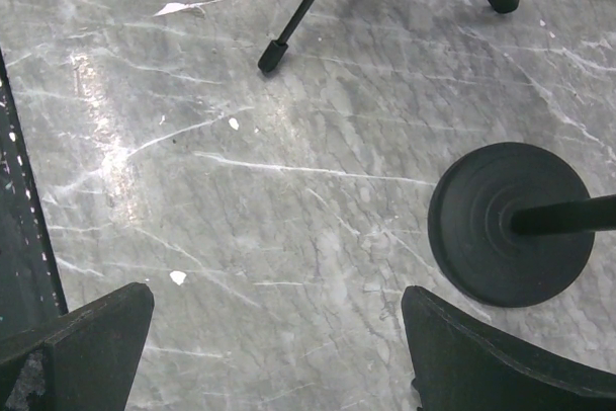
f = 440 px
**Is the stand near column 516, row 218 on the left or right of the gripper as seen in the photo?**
right

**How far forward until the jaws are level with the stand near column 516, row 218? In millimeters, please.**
108

